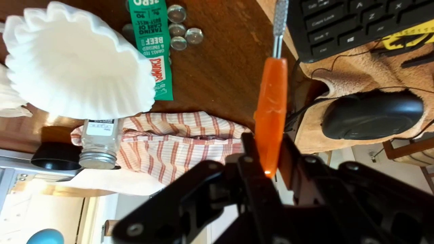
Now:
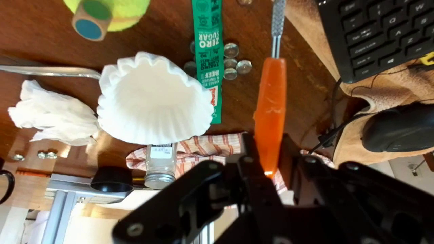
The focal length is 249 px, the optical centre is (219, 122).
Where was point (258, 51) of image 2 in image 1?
[209, 17]
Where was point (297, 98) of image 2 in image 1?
[256, 78]
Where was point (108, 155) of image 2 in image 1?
[50, 129]
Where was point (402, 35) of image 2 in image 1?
[363, 8]
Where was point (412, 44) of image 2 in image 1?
[373, 21]
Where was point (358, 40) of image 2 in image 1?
[315, 10]
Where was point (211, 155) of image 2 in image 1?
[166, 135]
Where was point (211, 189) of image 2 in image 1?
on the gripper
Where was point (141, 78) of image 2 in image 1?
[70, 39]
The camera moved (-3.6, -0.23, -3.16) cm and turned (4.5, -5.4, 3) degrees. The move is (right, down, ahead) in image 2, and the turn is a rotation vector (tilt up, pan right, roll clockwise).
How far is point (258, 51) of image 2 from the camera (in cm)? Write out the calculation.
Match in image 1: (209, 17)
Lens distortion: small
With the camera's turn undone = (209, 17) rotated by (-4.5, 5.4, -3) degrees = (228, 39)
Shift in x = 228 − 258 = -30 px
Pixels from centre = 228 − 219 = 9 px
Depth = (focal length × move right − pixels from centre × move ahead) ÷ shift = (249 × (-3.6) − 9 × (-3.16)) ÷ (-30) = (-896.4 − (-28.44)) ÷ (-30) = -867.96 ÷ (-30) = 28.9 cm
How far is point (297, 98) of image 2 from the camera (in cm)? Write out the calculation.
Match in image 1: (256, 78)
Lens distortion: small
With the camera's turn undone = (256, 78) rotated by (-4.5, 5.4, -3) degrees = (278, 95)
Shift in x = 278 − 297 = -19 px
Pixels from centre = 278 − 219 = 59 px
Depth = (focal length × move right − pixels from centre × move ahead) ÷ shift = (249 × (-3.6) − 59 × (-3.16)) ÷ (-19) = (-896.4 − (-186.44)) ÷ (-19) = -709.96 ÷ (-19) = 37.4 cm
